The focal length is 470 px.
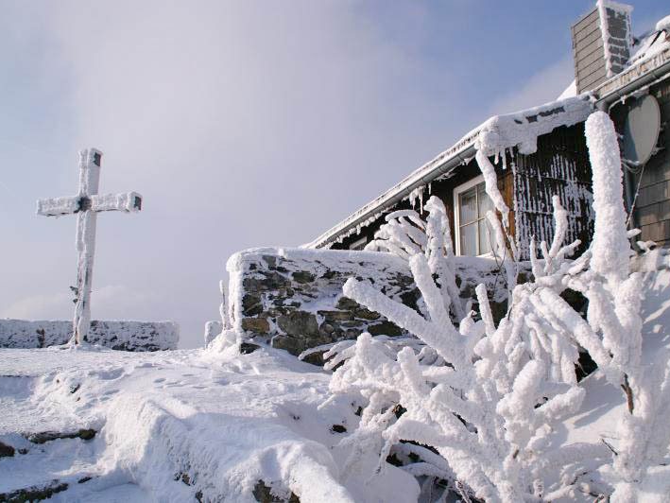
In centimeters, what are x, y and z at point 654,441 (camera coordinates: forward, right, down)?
(144, 100, 59)

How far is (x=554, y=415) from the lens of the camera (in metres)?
1.65

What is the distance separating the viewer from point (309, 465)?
5.93 feet

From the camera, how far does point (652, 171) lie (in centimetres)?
567

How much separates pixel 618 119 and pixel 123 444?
6.70 metres

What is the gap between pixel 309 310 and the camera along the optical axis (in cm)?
468

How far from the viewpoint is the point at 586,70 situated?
297 inches

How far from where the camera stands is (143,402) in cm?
274

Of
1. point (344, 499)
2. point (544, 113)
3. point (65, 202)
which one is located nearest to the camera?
point (344, 499)

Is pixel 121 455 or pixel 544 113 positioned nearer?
pixel 121 455

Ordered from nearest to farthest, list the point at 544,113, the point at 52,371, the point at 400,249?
1. the point at 52,371
2. the point at 400,249
3. the point at 544,113

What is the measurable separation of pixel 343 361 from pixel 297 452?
2682 mm

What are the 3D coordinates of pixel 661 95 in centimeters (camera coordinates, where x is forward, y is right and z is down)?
(558, 395, -189)

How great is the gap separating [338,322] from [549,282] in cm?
199

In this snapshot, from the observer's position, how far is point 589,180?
6744 mm

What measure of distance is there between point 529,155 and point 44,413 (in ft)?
20.1

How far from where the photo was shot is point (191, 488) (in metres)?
1.97

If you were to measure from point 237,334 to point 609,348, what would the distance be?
359cm

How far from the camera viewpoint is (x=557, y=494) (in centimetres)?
205

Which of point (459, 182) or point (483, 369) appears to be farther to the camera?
point (459, 182)

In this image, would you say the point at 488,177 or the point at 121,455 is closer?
the point at 121,455

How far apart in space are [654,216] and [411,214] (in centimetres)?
296

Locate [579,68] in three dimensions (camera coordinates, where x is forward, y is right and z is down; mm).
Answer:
(7672, 4046, -3020)
